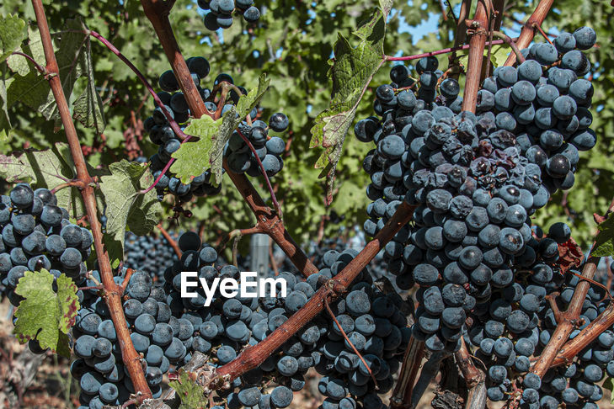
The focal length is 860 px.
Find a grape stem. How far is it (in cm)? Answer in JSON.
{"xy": [312, 305], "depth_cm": 50.3}
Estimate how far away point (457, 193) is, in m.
0.425
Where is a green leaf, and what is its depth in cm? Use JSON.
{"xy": [350, 83], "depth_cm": 48.3}
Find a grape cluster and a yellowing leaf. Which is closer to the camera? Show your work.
Grape cluster: pixel (474, 174), depth ≈ 42.5 cm
Yellowing leaf: pixel (45, 310), depth ≈ 48.7 cm
Depths: 42.5 < 48.7
Closer to the camera: grape cluster
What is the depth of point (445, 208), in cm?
42.1
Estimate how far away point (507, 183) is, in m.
0.428
